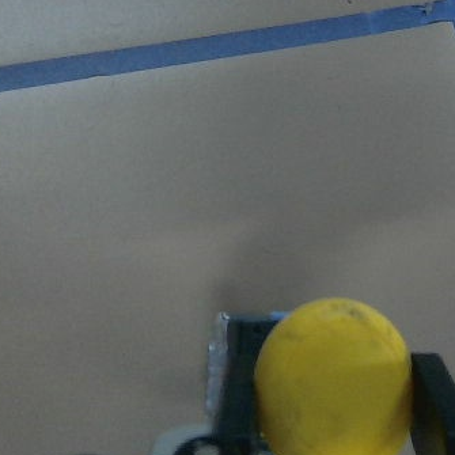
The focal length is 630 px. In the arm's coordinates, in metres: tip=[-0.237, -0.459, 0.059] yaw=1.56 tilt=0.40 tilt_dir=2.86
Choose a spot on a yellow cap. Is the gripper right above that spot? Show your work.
Yellow cap: pixel (333, 389)
Where the gripper would land: (333, 400)
Error right in the picture: about -0.003 m
Error up in the picture: about 0.004 m
Picture right, in the arm's axes = (cos(yaw), sin(yaw)) = (cos(1.56), sin(1.56)) = (0.011, 1.000)
Picture up, in the arm's axes = (-sin(yaw), cos(yaw)) = (-1.000, 0.011)
Move = error right * picture right + error up * picture up = -0.003 * (0.011, 1.000) + 0.004 * (-1.000, 0.011) = (-0.004, -0.003) m
New position = tip + move = (-0.237, -0.459) + (-0.004, -0.003) = (-0.241, -0.462) m
Length of the move = sqrt((-0.004)^2 + (-0.003)^2) = 0.005 m
Lined up (within 0.02 m)? 0.005 < 0.02, so yes
